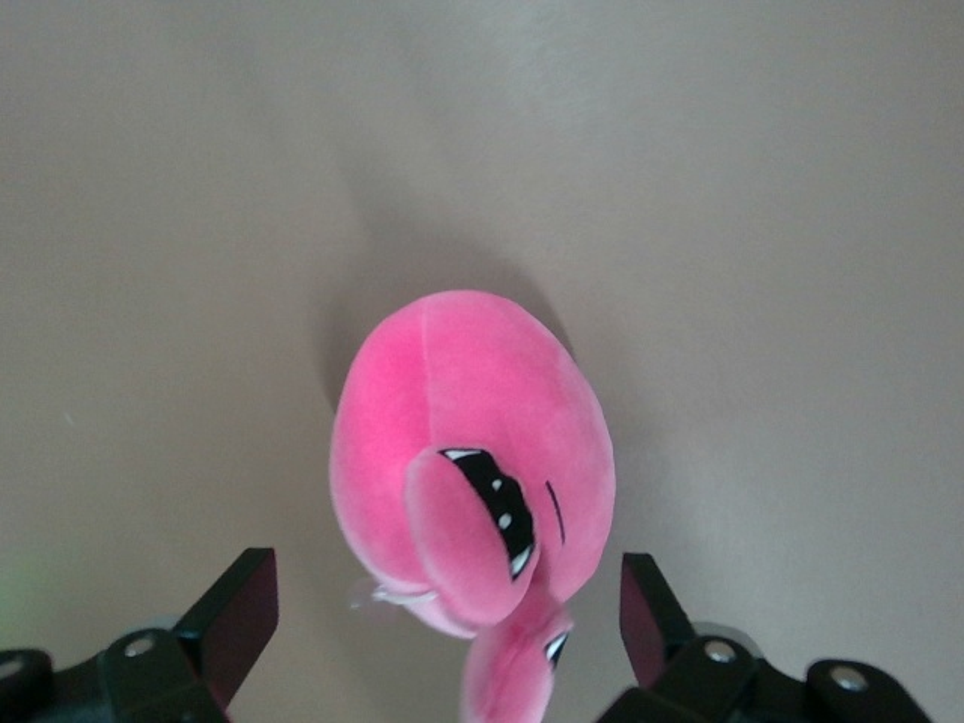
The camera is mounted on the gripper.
(1) Please report the up or down distance, in the wrist camera image, between the gripper's pointing line and the pink toy located at [473, 478].
1: down 2 centimeters
2: up 2 centimeters
Solution: 2
(2) Forward gap along the gripper's pointing direction between gripper tips and the pink toy located at [473, 478]?
1: 7 centimeters
2: 15 centimeters
3: 4 centimeters
Solution: 3
